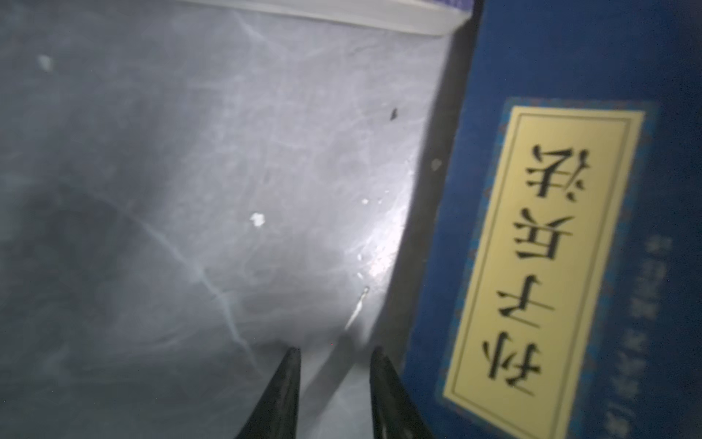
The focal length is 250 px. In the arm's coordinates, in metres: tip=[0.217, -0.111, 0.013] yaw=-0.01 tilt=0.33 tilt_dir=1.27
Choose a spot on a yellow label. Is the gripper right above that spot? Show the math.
Yellow label: pixel (566, 156)
Going straight down, the gripper lands at: (332, 349)
Error right in the picture ≈ 0.065 m
Error up in the picture ≈ 0.072 m
Picture right, in the arm's axes = (cos(yaw), sin(yaw)) = (cos(-0.01), sin(-0.01)) = (1.000, -0.010)
Picture up, in the arm's axes = (-sin(yaw), cos(yaw)) = (0.010, 1.000)
Move = error right × picture right + error up × picture up = 0.065 × (1.000, -0.010) + 0.072 × (0.010, 1.000) = (0.066, 0.071) m
New position = tip + move = (0.217, -0.111) + (0.066, 0.071) = (0.283, -0.040) m
Distance to move = √(0.066² + 0.071²) = 0.097 m
Lined up (within 0.02 m)? 0.097 ≥ 0.02, so no
